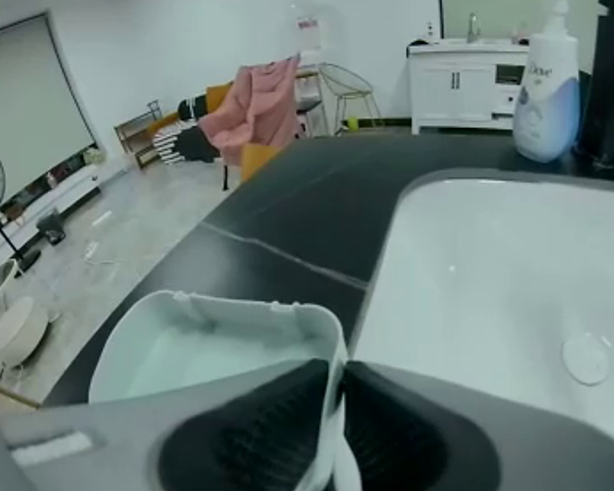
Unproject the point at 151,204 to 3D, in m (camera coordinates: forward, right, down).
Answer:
(2.387, -1.481, -0.371)

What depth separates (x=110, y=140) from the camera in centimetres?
332.0

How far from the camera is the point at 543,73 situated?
151 millimetres

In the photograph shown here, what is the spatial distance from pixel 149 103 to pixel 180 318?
15.243ft

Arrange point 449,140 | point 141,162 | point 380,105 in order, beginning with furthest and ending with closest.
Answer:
1. point 141,162
2. point 380,105
3. point 449,140

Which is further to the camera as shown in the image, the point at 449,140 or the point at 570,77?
the point at 449,140

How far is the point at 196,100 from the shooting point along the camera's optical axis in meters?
3.206

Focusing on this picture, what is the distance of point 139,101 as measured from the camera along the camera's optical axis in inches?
135.65

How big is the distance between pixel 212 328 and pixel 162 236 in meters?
1.996

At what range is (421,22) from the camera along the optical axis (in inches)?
69.15

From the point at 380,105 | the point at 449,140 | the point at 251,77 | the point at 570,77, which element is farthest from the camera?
the point at 380,105

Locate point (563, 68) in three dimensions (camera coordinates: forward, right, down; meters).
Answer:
(0.137, 0.211, -0.149)

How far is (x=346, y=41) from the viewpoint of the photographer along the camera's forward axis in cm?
212.1

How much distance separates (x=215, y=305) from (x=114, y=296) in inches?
69.96

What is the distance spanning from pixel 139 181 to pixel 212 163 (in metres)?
1.085

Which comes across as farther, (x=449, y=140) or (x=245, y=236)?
(x=449, y=140)

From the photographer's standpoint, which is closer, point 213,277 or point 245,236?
point 213,277

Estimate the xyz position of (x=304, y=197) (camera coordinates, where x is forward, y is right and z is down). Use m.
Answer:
(0.252, -0.003, -0.045)

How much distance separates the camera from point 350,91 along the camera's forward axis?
85.50 inches

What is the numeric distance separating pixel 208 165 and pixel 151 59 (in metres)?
2.106

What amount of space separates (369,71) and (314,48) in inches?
22.65

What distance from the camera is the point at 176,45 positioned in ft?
9.211

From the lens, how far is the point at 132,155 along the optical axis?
136.55 inches
